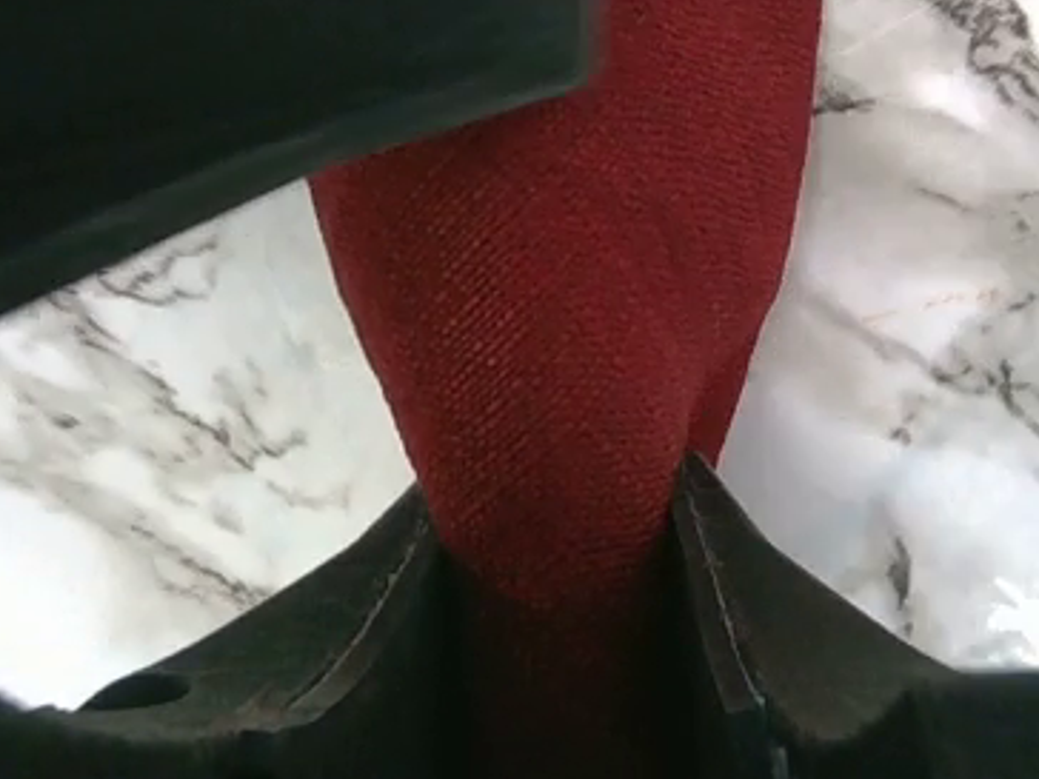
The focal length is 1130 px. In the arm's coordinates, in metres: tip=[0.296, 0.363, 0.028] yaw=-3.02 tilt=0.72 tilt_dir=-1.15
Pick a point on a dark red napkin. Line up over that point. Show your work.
Dark red napkin: pixel (563, 266)
Where the gripper would land: (595, 454)
Error right in the picture ≈ 0.010 m (measured parallel to the ground, though from here the point appears left of the landing spot)
Error up in the picture ≈ 0.034 m
Picture right, in the arm's axes = (cos(yaw), sin(yaw)) = (cos(-3.02), sin(-3.02)) = (-0.993, -0.121)
Picture up, in the arm's axes = (-sin(yaw), cos(yaw)) = (0.121, -0.993)
Move = error right * picture right + error up * picture up = 0.010 * (-0.993, -0.121) + 0.034 * (0.121, -0.993) = (-0.006, -0.035) m
Target = tip + move = (0.296, 0.363) + (-0.006, -0.035) = (0.290, 0.328) m
Length of the move = sqrt((-0.006)^2 + (-0.035)^2) = 0.036 m
Lined up to begin with (within 0.02 m)? 0.036 >= 0.02, so no
